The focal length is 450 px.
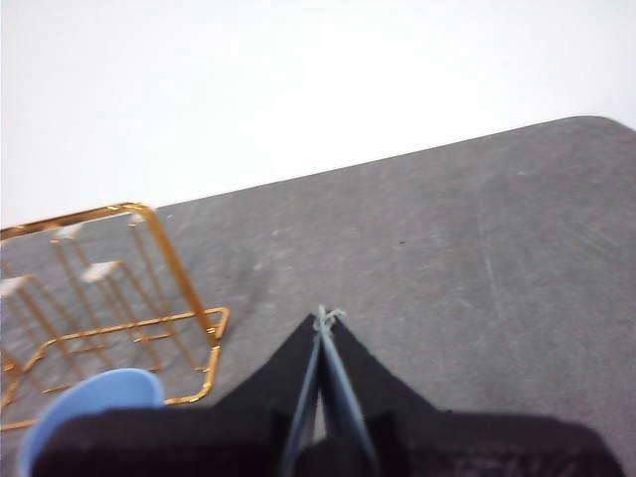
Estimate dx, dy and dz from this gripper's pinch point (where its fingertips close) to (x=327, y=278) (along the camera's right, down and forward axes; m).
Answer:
(0.002, 0.022, 0.382)

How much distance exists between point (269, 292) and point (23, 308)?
0.362 meters

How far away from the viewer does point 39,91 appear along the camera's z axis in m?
0.718

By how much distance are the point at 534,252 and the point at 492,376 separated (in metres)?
0.173

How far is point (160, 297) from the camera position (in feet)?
1.841

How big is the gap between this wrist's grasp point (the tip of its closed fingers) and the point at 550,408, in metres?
0.267

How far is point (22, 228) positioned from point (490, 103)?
2.210 feet

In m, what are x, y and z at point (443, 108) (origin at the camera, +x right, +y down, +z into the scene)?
(0.195, -0.213, 0.746)

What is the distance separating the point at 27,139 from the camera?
758 mm

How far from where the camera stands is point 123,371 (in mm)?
301

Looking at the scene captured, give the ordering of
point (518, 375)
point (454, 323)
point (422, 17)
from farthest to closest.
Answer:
1. point (422, 17)
2. point (454, 323)
3. point (518, 375)

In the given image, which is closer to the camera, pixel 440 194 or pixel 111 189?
pixel 440 194

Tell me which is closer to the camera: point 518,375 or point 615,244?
point 518,375

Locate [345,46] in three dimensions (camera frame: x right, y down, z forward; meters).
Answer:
(0.030, -0.296, 0.697)

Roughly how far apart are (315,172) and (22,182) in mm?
519

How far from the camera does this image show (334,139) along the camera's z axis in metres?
0.772

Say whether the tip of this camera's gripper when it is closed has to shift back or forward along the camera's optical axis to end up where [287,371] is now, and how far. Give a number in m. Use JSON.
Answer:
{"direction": "back", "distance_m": 0.041}

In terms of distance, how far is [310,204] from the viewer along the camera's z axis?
2.271 ft

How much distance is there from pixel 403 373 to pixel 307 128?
497 mm

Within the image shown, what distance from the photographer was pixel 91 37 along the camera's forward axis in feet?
2.236

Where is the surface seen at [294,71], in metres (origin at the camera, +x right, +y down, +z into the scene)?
(-0.050, -0.265, 0.715)

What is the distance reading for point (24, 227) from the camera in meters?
0.370

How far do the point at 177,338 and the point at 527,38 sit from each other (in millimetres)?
659

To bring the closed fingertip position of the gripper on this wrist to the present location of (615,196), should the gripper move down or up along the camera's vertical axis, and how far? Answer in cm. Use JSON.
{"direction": "up", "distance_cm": 7.4}

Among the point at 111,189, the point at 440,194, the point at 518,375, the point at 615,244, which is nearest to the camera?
the point at 518,375

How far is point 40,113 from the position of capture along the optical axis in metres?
0.736

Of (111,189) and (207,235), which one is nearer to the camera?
(207,235)
